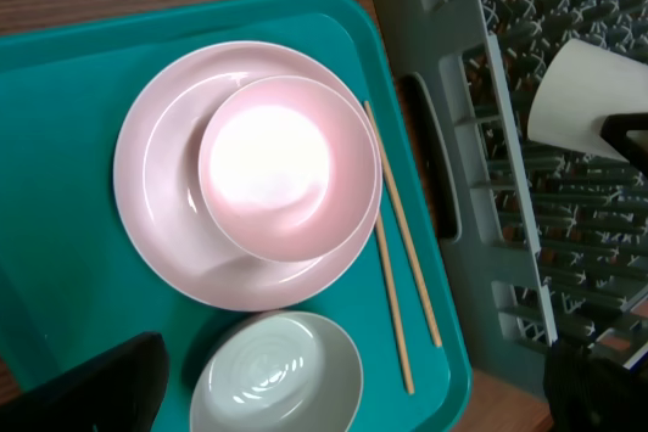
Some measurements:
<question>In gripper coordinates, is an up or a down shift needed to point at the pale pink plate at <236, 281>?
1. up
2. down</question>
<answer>2. down</answer>
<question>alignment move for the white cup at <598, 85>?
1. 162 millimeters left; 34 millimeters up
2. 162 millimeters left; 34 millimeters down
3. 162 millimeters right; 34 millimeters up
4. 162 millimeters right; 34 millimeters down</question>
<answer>3. 162 millimeters right; 34 millimeters up</answer>
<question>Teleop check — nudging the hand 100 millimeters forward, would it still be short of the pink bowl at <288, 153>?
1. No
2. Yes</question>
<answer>2. Yes</answer>
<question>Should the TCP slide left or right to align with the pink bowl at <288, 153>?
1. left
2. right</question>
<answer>1. left</answer>
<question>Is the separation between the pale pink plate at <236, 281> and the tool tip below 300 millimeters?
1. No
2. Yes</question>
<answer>2. Yes</answer>
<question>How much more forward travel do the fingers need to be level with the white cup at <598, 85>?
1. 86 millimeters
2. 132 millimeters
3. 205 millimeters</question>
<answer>3. 205 millimeters</answer>
